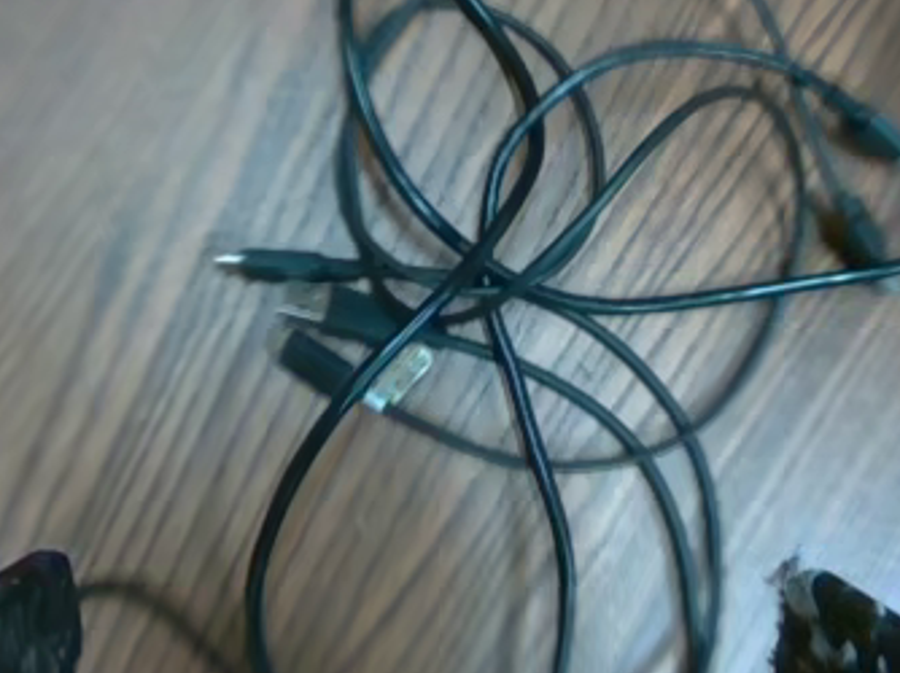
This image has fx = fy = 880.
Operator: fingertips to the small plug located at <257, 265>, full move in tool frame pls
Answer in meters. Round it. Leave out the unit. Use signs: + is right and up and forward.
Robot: -0.05, -0.03, 0.16
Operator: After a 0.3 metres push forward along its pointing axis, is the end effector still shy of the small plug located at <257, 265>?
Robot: No.
